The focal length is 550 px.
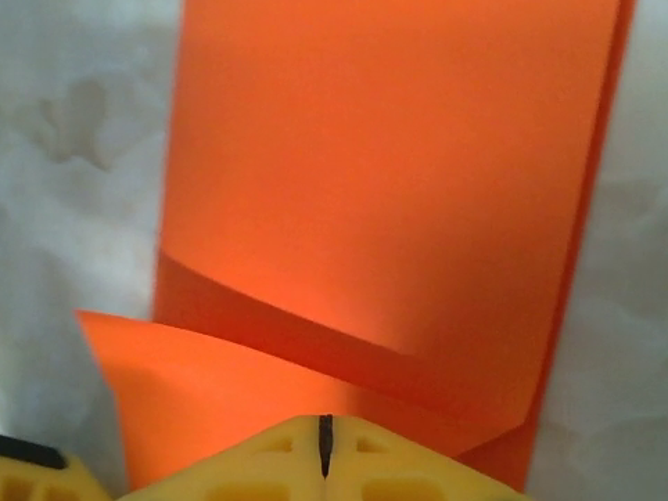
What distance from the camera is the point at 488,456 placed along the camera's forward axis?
0.312 feet

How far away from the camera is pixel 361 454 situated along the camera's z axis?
0.253 feet

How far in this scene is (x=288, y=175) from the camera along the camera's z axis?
0.12 meters

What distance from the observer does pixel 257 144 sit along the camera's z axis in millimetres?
123

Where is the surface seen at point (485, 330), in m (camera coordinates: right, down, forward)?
(0.026, 0.014, 0.095)

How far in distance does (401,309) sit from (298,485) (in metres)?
0.04

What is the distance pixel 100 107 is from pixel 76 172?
0.02 meters

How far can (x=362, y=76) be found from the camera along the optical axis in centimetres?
10.6

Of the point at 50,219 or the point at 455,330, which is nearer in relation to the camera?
the point at 455,330

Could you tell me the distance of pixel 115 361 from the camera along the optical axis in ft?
0.50

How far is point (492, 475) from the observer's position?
95 mm

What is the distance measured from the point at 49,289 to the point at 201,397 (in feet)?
0.26

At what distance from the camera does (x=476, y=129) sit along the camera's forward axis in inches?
3.69

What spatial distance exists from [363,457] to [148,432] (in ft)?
0.30

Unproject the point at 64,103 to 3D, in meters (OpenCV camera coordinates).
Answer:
(-0.085, -0.047, 0.168)

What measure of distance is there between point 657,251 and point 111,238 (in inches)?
5.34

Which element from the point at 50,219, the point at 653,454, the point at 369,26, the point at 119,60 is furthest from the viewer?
the point at 50,219

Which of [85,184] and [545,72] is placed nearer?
[545,72]

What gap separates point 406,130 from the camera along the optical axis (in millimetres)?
101

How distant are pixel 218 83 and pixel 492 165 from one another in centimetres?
7.0

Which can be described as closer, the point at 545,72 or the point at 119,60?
the point at 545,72

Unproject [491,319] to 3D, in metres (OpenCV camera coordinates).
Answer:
(0.027, 0.012, 0.094)

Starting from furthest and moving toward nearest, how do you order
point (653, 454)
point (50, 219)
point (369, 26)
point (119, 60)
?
point (50, 219) → point (119, 60) → point (369, 26) → point (653, 454)
